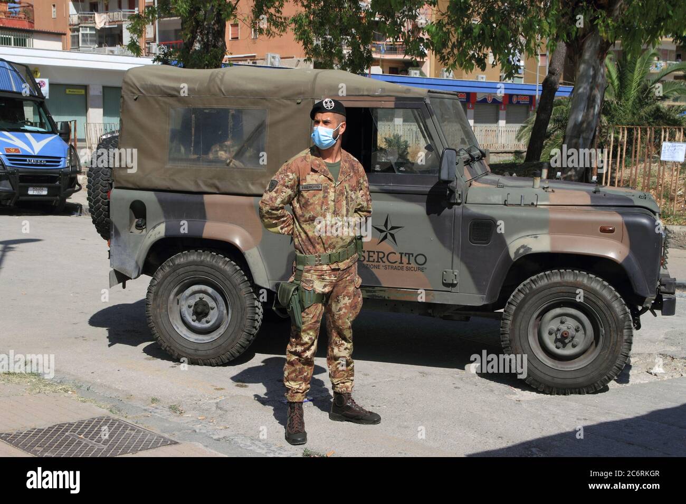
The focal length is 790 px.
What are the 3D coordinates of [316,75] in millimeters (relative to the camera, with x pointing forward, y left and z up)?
(6461, 218, 1447)

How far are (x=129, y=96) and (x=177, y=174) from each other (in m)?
0.83

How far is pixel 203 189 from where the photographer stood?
6.60 meters

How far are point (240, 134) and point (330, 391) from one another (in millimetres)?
2237

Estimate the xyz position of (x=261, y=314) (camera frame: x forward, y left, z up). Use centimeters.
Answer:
(660, 68, -52)

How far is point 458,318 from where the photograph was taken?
667 cm

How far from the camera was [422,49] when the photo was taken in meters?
14.6

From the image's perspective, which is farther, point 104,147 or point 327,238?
point 104,147

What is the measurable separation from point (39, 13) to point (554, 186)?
70.4m

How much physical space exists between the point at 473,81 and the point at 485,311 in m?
39.0

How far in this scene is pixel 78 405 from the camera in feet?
18.0

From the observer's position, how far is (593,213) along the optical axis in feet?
19.4

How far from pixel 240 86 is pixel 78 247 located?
7.38m

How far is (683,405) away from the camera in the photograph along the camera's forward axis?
19.3ft

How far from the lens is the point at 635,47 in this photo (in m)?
12.0

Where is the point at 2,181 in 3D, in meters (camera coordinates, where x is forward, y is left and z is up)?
(16.38, 7.06, 1.46)

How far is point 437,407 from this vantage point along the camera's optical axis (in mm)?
5789

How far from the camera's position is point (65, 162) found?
683 inches

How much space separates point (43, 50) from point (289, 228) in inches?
1275
